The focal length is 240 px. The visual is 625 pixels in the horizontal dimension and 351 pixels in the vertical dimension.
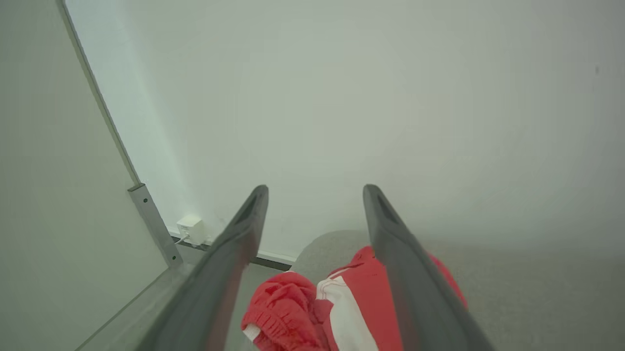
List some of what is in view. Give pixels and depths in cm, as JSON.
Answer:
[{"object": "white wall box", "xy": [190, 228], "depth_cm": 83.6}, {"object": "garment", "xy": [351, 312], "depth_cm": 22.2}, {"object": "metal frame leg", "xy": [154, 224], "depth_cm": 67.6}]

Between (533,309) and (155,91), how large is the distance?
0.94 meters

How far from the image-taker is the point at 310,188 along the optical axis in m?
0.59

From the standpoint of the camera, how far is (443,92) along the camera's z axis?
407 millimetres

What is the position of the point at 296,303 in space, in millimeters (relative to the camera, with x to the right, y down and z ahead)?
(-16, 135, 238)

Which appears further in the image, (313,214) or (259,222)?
(313,214)

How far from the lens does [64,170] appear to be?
49.8 centimetres

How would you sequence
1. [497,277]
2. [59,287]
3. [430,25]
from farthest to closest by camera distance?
[59,287], [430,25], [497,277]

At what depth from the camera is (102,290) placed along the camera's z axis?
584 millimetres

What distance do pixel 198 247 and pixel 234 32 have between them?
0.76 meters

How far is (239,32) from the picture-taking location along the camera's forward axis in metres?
0.52

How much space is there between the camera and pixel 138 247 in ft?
2.15

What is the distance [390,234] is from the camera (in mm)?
78

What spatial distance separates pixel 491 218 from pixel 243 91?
1.959 ft

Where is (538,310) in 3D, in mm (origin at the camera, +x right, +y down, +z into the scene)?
(268, 167, 265)

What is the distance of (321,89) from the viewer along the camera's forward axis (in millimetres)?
493

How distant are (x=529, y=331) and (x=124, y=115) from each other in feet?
3.32

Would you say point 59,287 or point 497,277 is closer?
point 497,277
